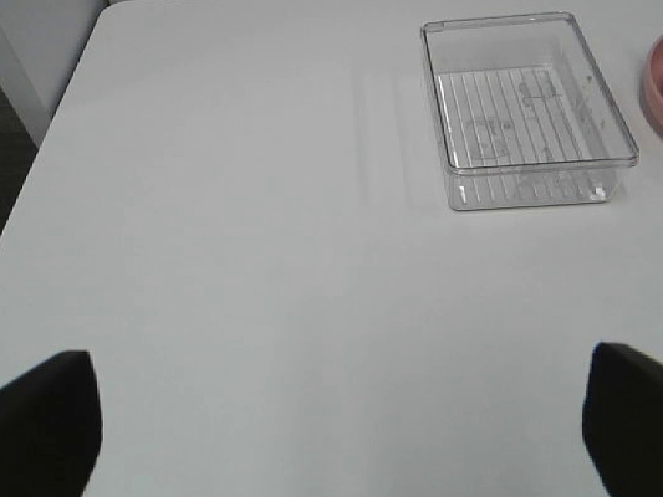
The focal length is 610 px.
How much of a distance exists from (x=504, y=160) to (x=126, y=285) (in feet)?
1.012

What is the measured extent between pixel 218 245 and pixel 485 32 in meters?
0.306

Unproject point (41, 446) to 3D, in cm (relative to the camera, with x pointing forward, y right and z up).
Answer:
(10.1, -4.6, -3.2)

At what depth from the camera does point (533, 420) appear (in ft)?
1.189

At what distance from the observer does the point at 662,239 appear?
43.9 centimetres

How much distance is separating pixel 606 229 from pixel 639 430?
1.242 feet

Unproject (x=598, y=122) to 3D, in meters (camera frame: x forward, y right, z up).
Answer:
(0.481, 0.211, 0.100)

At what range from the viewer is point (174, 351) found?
40.7 cm

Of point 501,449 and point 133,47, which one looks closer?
point 501,449

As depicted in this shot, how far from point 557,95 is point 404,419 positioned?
0.336 meters

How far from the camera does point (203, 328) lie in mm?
417

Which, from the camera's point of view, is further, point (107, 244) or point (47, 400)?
point (107, 244)

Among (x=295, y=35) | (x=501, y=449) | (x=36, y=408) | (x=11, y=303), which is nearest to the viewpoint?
(x=36, y=408)

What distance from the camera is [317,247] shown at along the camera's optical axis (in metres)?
0.453

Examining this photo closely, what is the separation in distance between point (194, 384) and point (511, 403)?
195mm

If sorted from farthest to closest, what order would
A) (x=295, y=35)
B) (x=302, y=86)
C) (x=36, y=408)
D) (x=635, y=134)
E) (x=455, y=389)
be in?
(x=295, y=35)
(x=302, y=86)
(x=635, y=134)
(x=455, y=389)
(x=36, y=408)

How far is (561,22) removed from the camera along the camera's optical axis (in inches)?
20.81

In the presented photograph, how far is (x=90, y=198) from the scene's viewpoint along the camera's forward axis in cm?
50.0

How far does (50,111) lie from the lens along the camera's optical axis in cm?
58.6

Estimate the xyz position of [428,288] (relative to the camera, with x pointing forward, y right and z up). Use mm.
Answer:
(425, 67, -28)

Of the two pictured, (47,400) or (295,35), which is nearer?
(47,400)

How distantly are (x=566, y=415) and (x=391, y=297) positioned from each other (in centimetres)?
13.0

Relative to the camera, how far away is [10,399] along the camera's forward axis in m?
0.097
